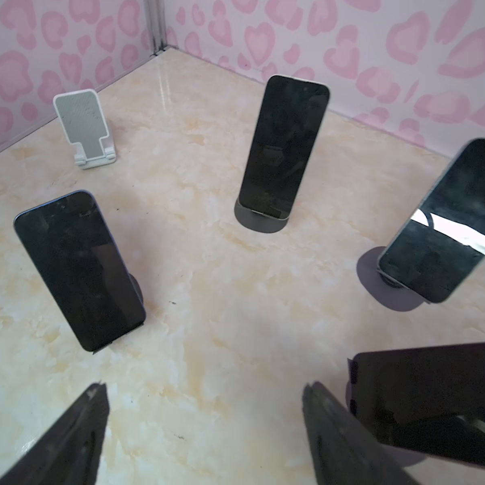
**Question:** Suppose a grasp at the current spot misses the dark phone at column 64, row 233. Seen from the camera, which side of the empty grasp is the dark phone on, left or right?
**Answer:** left

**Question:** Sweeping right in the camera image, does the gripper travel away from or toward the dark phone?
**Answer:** away from

